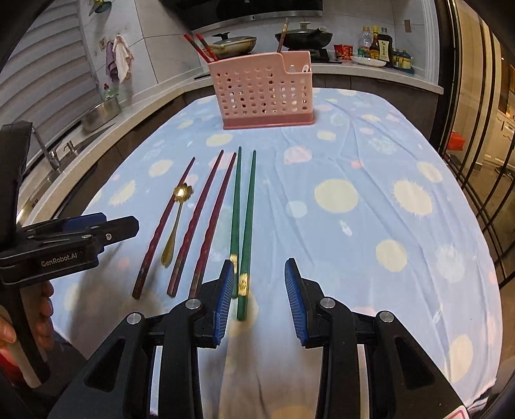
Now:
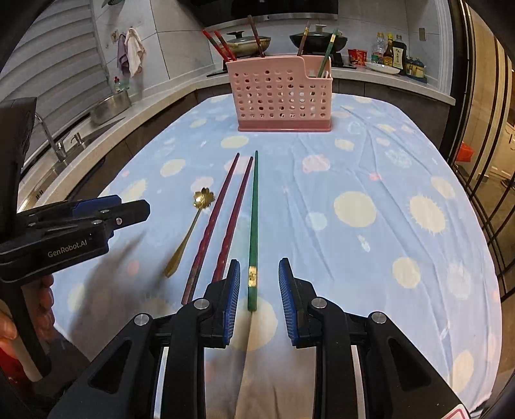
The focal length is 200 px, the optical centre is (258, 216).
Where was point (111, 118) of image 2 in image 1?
[102, 124]
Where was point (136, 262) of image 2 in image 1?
[127, 259]
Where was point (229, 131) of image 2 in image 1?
[214, 129]
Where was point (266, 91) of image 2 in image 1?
[247, 88]
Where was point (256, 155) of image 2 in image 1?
[239, 150]
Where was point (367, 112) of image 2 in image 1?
[351, 104]
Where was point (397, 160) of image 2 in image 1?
[380, 148]
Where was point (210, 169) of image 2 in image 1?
[196, 167]
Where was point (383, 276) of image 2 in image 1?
[367, 259]
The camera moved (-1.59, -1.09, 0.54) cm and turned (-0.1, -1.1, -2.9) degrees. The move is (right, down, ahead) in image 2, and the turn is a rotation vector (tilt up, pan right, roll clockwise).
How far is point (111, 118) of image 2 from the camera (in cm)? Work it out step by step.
In image 1: (102, 124)
Lens distortion: too large to triangulate
Depth ~ 70.7 cm
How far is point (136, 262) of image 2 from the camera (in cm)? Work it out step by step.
In image 1: (127, 259)
Lens distortion: too large to triangulate
Depth ~ 19.4 cm
